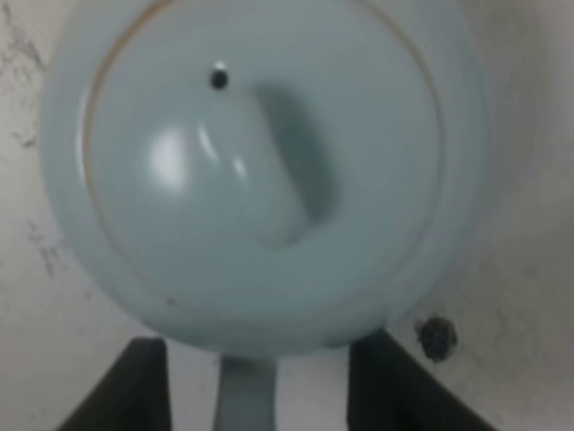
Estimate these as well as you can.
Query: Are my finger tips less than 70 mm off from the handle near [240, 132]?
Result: Yes
